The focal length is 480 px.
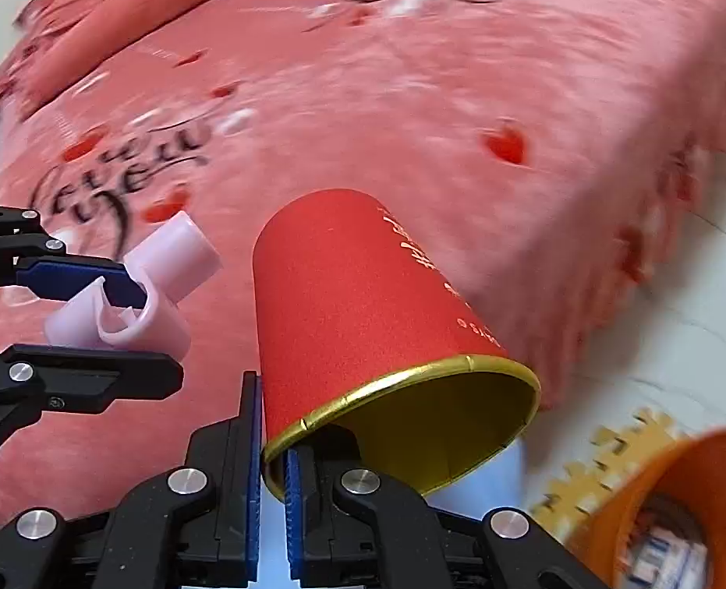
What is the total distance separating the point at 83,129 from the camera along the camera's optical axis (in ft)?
2.035

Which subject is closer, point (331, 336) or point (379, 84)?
point (331, 336)

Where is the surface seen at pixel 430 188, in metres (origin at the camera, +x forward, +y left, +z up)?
(0.354, -0.052, 0.078)

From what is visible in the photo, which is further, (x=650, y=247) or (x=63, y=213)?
(x=650, y=247)

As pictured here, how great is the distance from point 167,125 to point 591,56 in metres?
0.496

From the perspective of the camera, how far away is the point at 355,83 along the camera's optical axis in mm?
457

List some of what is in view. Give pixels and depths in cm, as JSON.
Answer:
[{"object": "yellow foam mat", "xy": [610, 469], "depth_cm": 60.2}, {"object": "red paper cup", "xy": [367, 332], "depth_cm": 10.1}]

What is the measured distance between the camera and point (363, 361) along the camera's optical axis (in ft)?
0.310

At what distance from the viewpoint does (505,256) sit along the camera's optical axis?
0.350 metres

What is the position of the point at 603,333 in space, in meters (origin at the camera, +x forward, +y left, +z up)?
(0.783, -0.435, -0.072)

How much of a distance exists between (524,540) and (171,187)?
1.428 ft

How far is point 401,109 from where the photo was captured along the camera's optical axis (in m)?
0.409

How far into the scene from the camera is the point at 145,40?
0.874m

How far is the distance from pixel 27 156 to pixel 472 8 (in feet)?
2.393

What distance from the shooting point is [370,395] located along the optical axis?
89 mm

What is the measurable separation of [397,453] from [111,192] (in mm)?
449

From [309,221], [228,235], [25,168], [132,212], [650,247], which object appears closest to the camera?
[309,221]

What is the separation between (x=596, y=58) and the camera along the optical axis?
0.411 m
